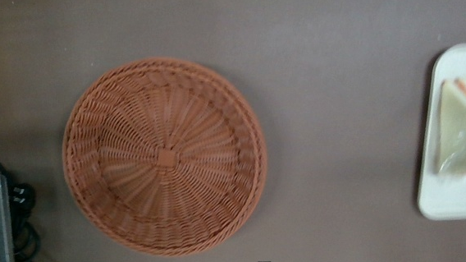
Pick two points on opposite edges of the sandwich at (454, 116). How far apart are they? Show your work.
Real span: about 14.7 cm
Edges: (454, 80), (454, 174)
Apparent span = 174 - 80 = 94 px
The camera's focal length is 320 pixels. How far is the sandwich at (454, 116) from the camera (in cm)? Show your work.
Depth = focal length * real span / apparent span = 320 * 14.7 / 94 = 50.0 cm
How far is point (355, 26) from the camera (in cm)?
45.4
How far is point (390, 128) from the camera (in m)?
0.489
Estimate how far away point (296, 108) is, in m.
0.486
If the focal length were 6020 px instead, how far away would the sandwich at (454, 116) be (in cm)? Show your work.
Depth = focal length * real span / apparent span = 6020 * 14.7 / 94 = 941.4 cm
